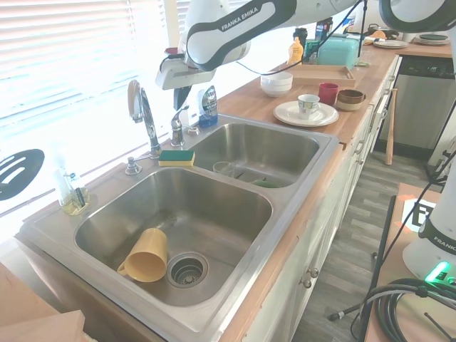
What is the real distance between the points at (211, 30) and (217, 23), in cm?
1.9
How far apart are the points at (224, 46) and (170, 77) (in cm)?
21.7
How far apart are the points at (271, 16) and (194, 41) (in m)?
0.170
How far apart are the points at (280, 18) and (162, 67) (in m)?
0.330
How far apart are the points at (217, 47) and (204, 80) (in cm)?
27.4
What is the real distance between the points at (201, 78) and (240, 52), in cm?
20.2
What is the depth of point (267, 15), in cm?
53.3
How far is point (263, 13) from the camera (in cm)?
53.4
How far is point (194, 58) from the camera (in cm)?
62.6
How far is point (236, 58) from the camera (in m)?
0.685
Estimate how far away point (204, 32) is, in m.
0.591
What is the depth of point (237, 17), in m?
0.553
